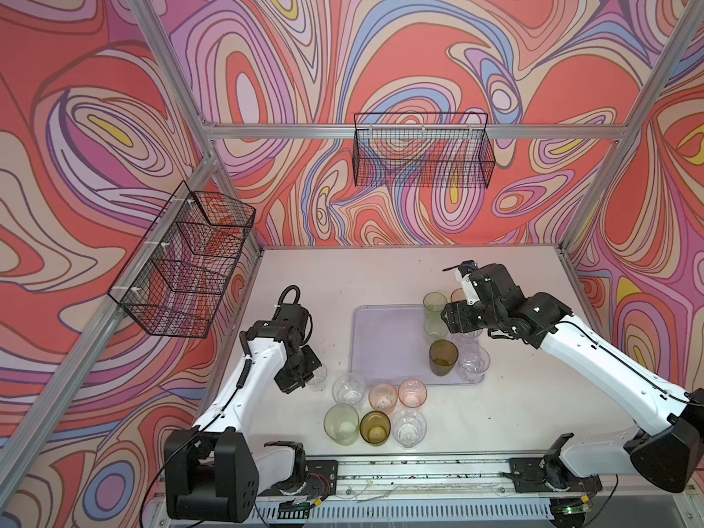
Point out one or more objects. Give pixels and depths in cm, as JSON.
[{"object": "clear cup", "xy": [464, 339], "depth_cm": 96.7}, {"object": "bright green cup", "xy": [435, 302], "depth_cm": 97.9}, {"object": "clear faceted cup back", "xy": [474, 363], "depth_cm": 92.2}, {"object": "clear cup", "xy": [410, 426], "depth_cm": 82.4}, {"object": "pink cup", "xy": [412, 393], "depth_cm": 87.0}, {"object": "peach cup", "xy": [383, 396], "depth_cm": 86.2}]
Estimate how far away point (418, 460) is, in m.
0.79
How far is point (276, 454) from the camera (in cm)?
59.6
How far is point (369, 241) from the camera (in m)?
1.26
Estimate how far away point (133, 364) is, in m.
0.69
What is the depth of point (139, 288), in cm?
65.5
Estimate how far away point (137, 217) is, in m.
0.70
